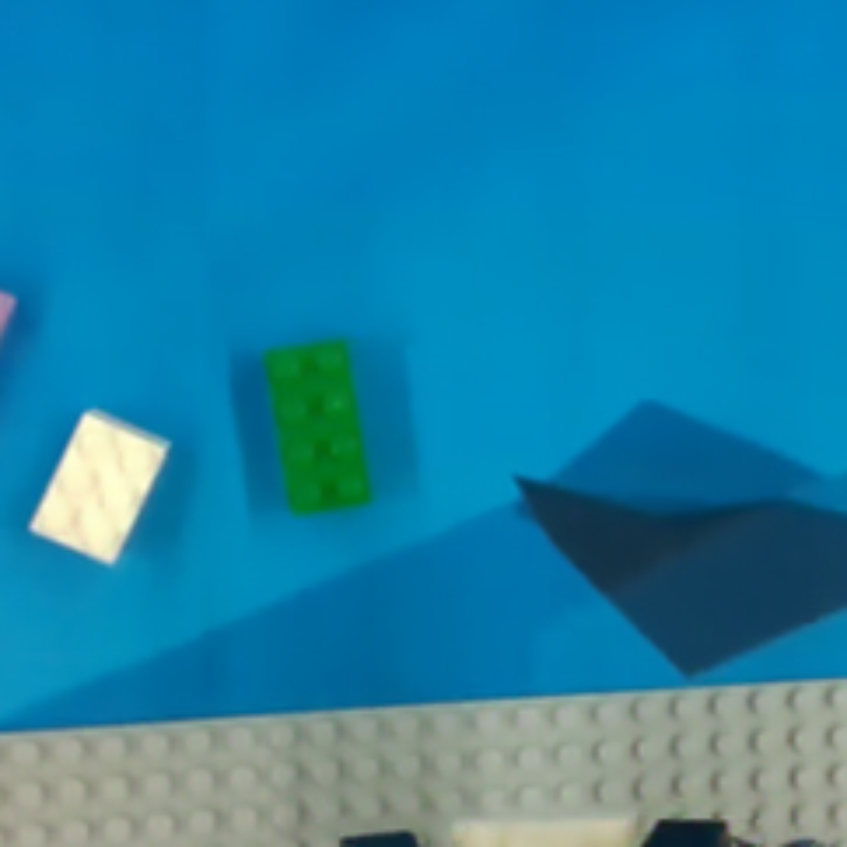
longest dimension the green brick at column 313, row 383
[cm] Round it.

3 cm

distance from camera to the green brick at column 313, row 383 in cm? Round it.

30 cm

